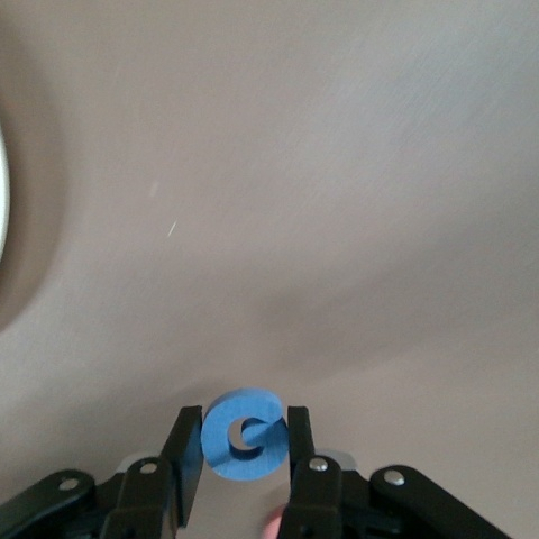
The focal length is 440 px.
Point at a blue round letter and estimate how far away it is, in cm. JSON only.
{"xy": [244, 436], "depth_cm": 15.7}
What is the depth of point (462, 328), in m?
0.211
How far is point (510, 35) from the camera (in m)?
0.196
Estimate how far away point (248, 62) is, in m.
0.197
